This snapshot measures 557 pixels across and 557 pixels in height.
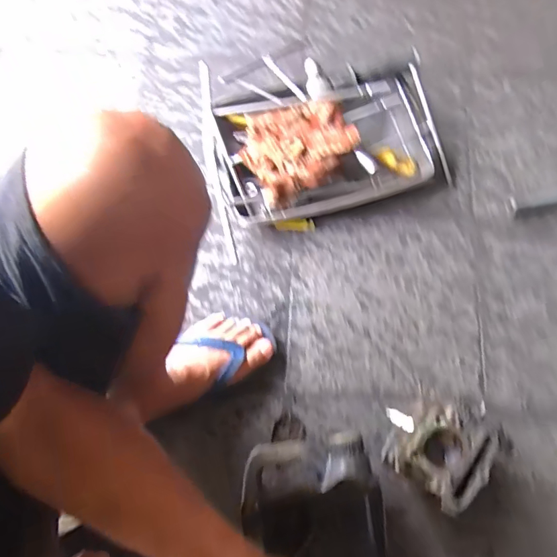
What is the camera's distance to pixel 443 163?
2.454ft

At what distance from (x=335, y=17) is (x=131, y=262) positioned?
75.2cm

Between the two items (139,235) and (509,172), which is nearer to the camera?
(139,235)

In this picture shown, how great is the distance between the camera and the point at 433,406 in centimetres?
55.8

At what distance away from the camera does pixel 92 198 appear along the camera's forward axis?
0.900ft

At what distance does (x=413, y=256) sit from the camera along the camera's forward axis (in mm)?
723

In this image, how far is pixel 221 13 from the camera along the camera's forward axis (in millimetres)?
889

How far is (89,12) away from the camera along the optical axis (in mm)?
878

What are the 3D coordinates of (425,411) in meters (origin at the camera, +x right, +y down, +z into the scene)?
(0.183, 0.166, 0.557)

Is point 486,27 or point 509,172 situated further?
point 486,27

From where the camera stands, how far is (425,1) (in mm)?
845

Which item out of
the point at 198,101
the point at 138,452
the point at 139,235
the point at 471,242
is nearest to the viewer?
the point at 139,235

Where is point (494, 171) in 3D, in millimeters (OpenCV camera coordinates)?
(371, -184, 764)

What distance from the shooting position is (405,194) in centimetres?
74.6

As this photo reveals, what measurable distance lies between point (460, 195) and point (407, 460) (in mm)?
437

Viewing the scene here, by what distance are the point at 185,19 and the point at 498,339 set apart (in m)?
0.81

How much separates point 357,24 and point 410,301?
527 millimetres

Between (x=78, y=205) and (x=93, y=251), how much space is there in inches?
1.34

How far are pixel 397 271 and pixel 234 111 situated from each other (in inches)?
14.89

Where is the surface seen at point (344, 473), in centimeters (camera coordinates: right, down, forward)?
(8.1, 23.8, 54.4)

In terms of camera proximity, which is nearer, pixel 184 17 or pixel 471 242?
pixel 471 242

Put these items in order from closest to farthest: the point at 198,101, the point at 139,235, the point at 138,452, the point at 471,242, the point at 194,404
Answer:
the point at 139,235 < the point at 138,452 < the point at 194,404 < the point at 471,242 < the point at 198,101

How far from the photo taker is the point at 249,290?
27.96 inches
